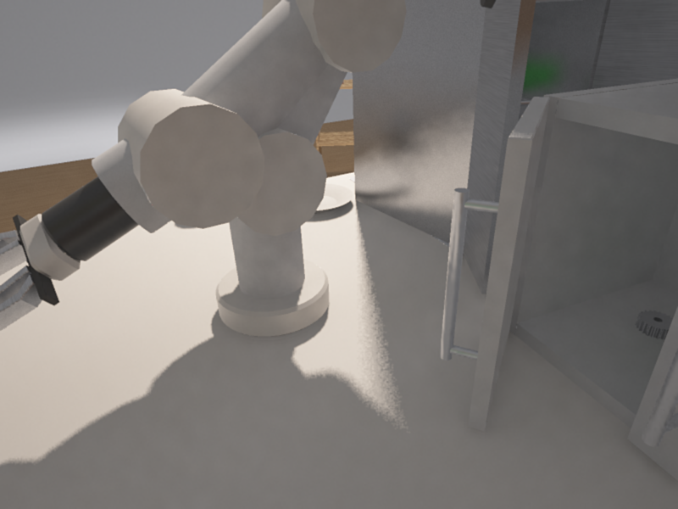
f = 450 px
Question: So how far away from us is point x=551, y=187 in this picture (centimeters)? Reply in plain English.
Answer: 42.6 centimetres or so.

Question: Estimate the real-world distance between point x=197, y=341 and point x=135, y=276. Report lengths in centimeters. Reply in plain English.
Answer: I'd say 20.3 centimetres.

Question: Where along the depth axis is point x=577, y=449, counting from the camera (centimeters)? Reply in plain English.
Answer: About 37.1 centimetres.

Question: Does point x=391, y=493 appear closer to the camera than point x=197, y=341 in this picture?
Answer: Yes.

